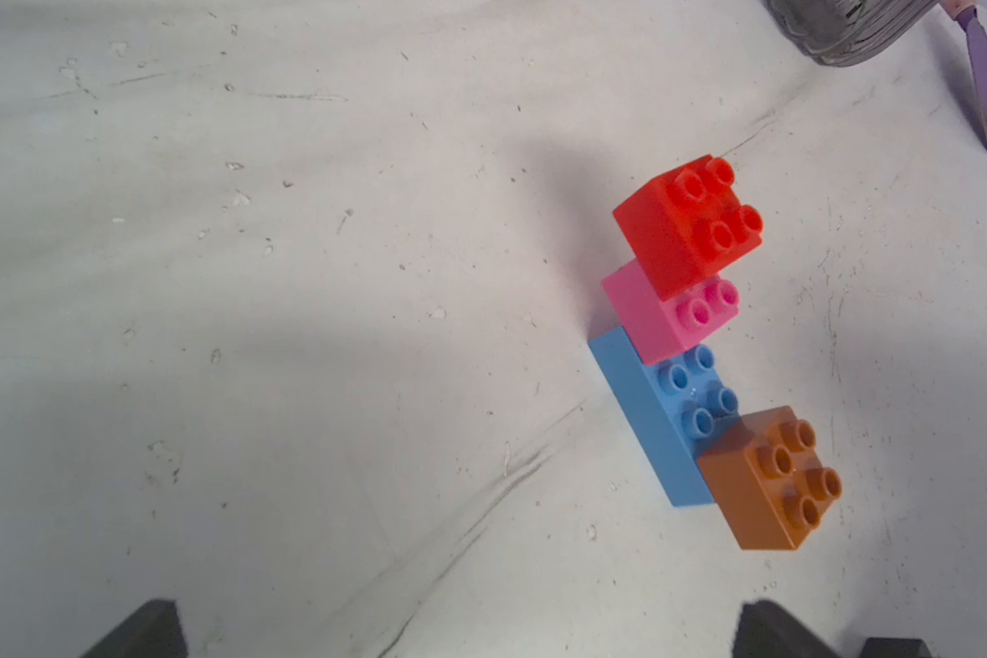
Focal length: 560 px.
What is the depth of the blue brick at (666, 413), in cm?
20.2
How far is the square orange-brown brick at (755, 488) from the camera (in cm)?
18.3
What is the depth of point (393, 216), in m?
0.190
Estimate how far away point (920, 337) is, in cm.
31.4
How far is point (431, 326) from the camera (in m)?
0.183
